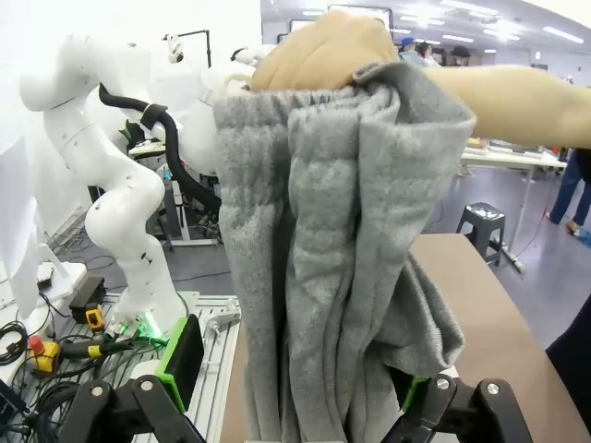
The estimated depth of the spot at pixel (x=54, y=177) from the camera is 253 cm.
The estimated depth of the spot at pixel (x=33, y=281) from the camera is 65 cm.
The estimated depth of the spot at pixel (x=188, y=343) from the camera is 11 cm.
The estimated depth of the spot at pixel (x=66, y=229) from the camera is 265 cm.
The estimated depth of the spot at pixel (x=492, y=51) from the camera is 437 cm.
